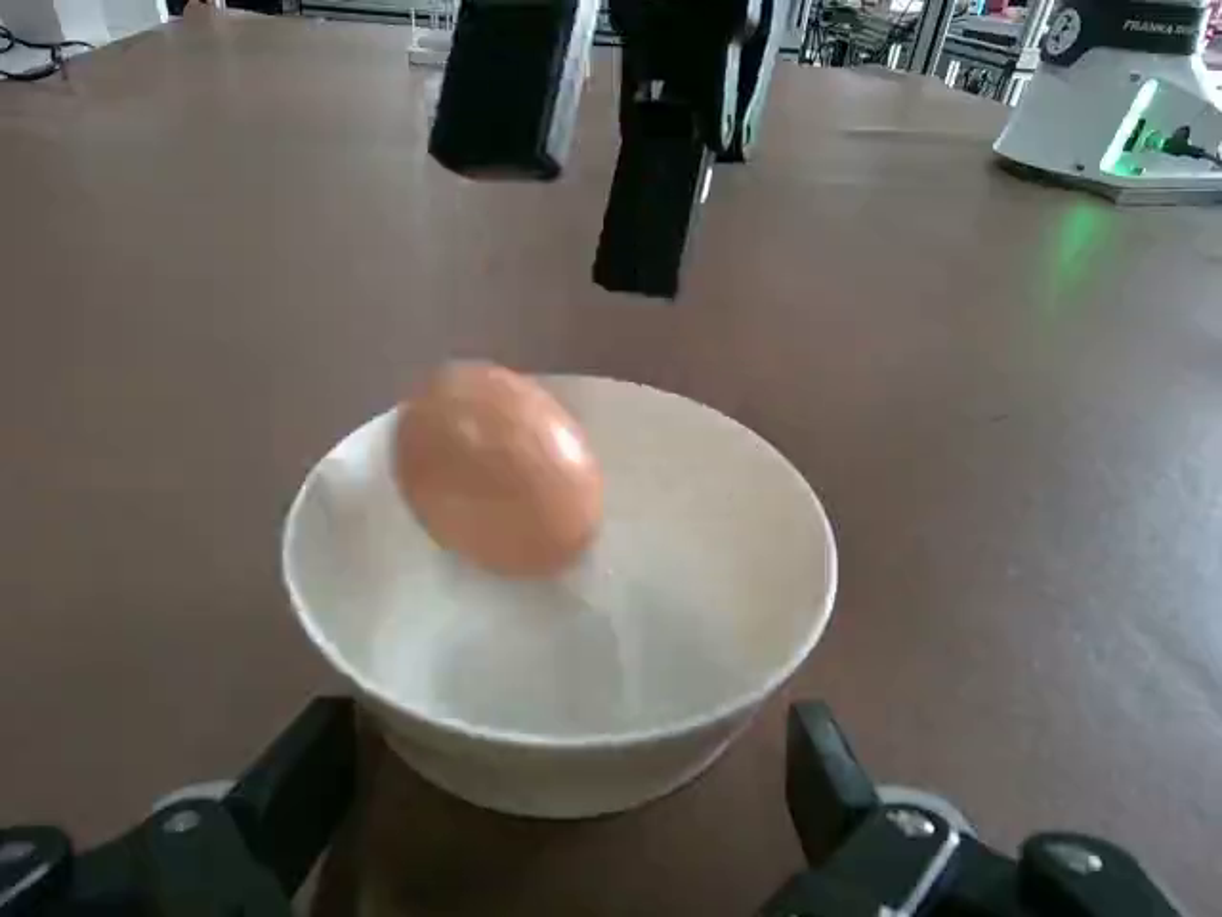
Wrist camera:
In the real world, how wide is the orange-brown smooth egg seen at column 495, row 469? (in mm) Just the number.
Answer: 56
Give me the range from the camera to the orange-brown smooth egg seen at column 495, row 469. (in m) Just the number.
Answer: 0.169
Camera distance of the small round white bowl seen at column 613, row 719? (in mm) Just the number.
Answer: 169
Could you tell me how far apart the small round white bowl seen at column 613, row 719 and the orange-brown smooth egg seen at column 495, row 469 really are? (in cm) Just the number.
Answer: 6.3
